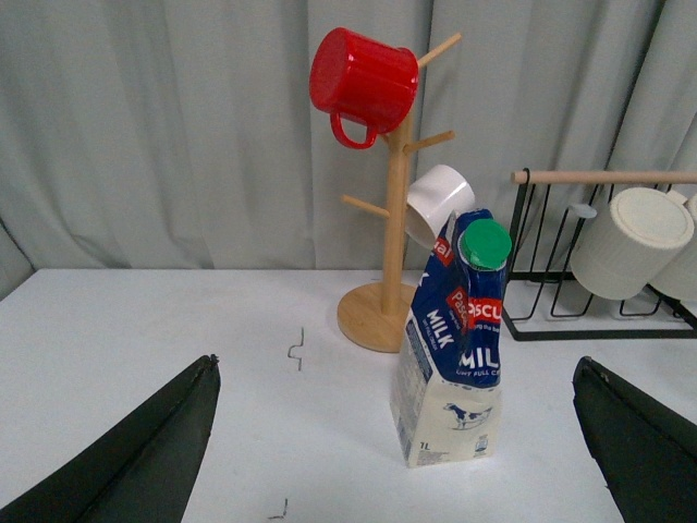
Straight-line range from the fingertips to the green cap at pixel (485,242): 18.3 cm.
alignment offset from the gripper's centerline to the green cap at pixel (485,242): 7.5 cm right, 4.9 cm down.
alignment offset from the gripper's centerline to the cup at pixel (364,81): 0.4 cm right, 2.8 cm up.
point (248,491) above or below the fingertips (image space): Below.
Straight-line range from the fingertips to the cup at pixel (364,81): 28.0 cm.
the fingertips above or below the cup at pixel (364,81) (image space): Below.
